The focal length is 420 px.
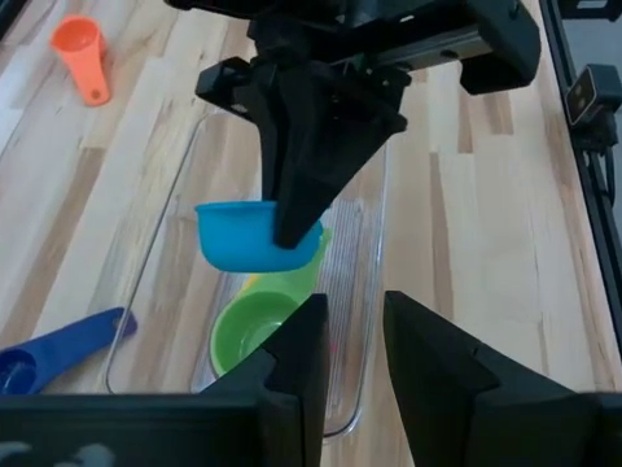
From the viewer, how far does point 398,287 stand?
0.372 metres

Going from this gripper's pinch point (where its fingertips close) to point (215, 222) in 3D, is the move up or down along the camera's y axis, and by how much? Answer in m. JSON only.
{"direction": "up", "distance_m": 0.025}

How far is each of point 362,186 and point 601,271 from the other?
228mm

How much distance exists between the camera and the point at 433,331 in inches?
3.16

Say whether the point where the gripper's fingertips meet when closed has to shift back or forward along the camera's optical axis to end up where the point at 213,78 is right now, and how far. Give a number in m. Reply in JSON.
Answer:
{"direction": "forward", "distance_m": 0.132}

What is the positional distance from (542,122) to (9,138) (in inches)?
24.01

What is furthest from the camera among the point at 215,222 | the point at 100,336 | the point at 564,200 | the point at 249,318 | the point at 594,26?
the point at 594,26

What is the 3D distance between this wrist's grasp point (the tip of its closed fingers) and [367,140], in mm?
107

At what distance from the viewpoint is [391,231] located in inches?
15.67

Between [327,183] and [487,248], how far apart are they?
0.248m

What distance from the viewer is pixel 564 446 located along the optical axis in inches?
1.54

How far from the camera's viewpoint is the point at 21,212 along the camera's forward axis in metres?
0.449

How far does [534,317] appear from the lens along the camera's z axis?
13.74 inches

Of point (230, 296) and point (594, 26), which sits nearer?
point (230, 296)

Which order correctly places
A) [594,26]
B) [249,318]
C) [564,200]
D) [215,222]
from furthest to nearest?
1. [594,26]
2. [564,200]
3. [249,318]
4. [215,222]

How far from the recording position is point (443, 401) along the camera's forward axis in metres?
0.067

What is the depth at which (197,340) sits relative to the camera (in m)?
0.367

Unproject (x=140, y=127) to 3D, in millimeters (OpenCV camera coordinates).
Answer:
(-199, -123, 492)

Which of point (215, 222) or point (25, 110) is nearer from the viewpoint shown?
point (215, 222)

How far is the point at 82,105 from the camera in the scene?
20.40 inches

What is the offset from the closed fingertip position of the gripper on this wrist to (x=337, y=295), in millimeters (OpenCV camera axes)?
(12, 35, 264)

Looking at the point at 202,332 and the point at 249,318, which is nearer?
the point at 249,318

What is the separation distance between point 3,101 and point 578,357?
69.3cm

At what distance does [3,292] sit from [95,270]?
0.091 m

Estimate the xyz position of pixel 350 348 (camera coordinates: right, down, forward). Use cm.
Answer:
(3.3, 9.6, 35.1)

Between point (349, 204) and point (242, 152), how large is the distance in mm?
134

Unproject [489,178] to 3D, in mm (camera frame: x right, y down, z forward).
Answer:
(177, -55, 415)
